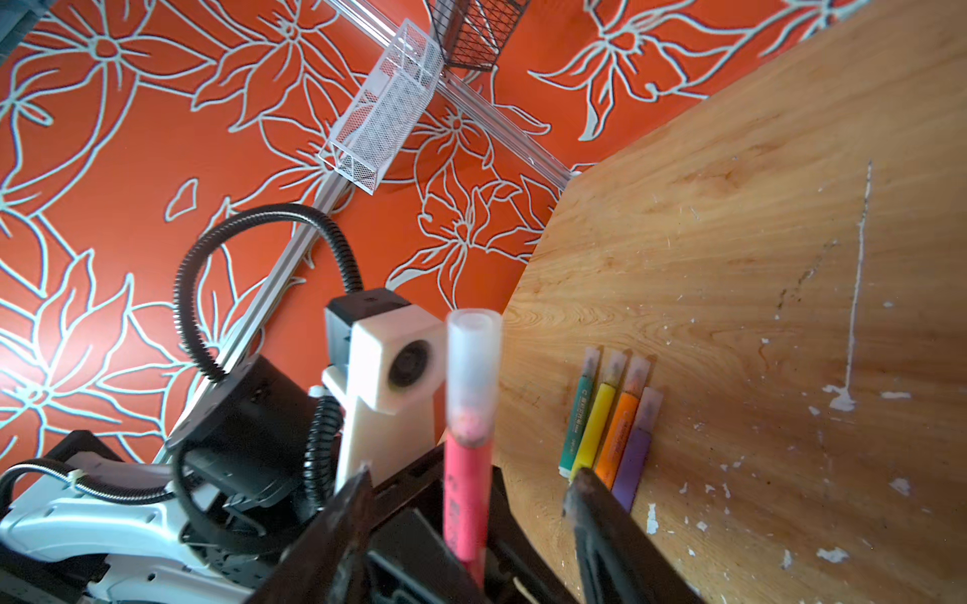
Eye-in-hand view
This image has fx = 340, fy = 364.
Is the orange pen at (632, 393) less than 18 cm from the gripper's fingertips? no
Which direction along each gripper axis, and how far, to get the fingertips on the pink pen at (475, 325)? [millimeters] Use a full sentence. The TCP reaches the pink pen at (475, 325) after a tool-frame translation of 2 mm right, 39 mm up and 16 mm forward.
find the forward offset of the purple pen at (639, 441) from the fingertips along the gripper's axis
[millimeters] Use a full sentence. For the fingertips to be even with the purple pen at (639, 441), the arm must advance 136 mm.
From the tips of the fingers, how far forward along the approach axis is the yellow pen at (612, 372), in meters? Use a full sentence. The gripper's remaining advance to be level with the yellow pen at (612, 372) is 0.214 m.
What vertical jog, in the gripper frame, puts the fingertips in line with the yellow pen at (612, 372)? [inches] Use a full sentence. The up/down move of the end effector in its own frame that lines it up with the yellow pen at (612, 372) is 5.5 in down.
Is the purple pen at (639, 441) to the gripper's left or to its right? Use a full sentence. From the hand's current position, the purple pen at (639, 441) is to the right.
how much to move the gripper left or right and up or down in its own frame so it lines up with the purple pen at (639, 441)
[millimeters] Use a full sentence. The alignment correction needed for the purple pen at (639, 441) in the end effector's frame is 142 mm right and 144 mm down.
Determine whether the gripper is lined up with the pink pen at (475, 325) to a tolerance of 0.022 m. no
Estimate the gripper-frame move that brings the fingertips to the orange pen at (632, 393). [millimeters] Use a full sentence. The fingertips will meet the orange pen at (632, 393) after a gripper-frame move of 153 mm right, 133 mm down and 179 mm forward.
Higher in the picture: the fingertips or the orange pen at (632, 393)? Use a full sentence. In the picture, the orange pen at (632, 393) appears higher than the fingertips.
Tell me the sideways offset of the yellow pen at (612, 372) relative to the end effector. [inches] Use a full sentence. For the fingers to line up with the yellow pen at (612, 372), the hand should shift 5.8 in right.
